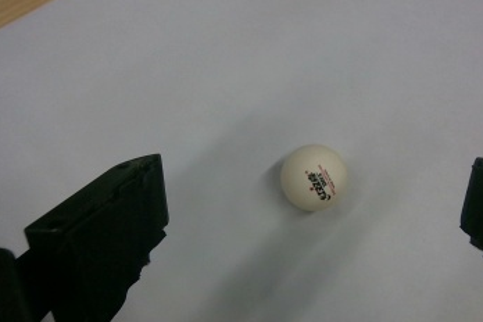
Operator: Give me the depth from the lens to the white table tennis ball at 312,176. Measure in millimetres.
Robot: 163
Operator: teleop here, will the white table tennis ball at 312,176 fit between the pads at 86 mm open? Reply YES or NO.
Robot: YES
